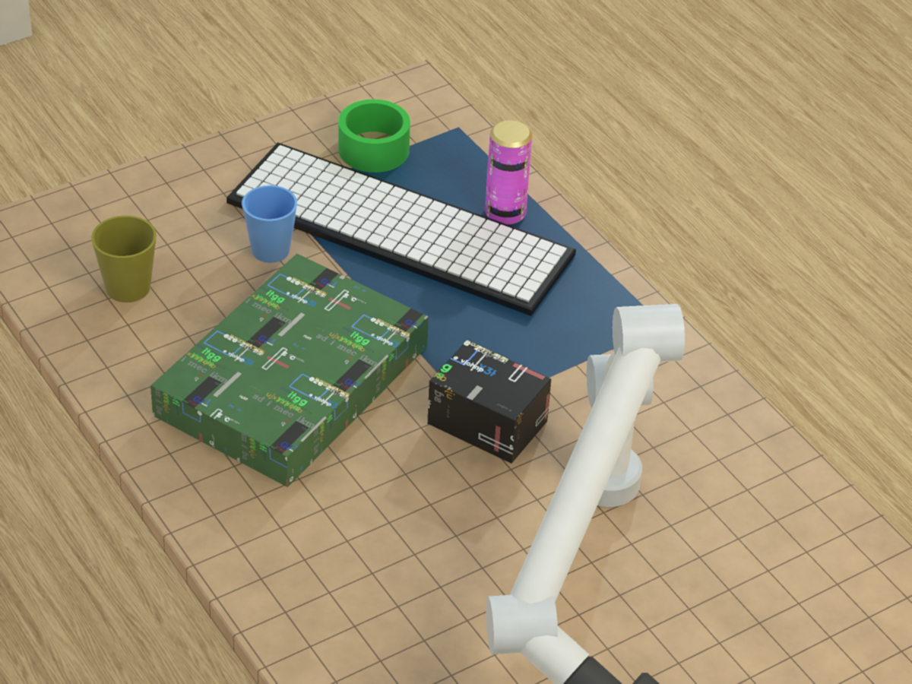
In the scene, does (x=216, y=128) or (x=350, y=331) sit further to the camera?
(x=216, y=128)

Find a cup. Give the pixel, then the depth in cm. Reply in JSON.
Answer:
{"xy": [125, 256], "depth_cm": 272.2}

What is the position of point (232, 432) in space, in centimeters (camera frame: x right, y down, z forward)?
(-25.3, 10.3, 257.4)

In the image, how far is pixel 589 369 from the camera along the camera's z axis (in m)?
2.487

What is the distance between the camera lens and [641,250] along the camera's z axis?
13.816 ft

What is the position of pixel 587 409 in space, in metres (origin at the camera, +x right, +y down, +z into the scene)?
(0.154, 0.079, 2.685)

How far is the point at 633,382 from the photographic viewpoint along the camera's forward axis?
2.281 meters

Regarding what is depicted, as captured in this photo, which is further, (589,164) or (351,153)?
(589,164)

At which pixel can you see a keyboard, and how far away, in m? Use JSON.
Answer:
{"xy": [413, 229], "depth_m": 2.880}

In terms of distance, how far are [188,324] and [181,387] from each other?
6.65 inches

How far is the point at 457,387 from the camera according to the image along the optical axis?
8.529 ft

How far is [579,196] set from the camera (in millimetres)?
4317

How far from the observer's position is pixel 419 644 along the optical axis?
95.28 inches

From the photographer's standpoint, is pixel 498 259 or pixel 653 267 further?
pixel 653 267

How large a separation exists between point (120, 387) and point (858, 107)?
7.490ft

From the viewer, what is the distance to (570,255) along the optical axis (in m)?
2.862

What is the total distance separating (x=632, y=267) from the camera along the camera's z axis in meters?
2.871

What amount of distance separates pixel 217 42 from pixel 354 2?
313mm

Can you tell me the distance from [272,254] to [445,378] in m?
0.348
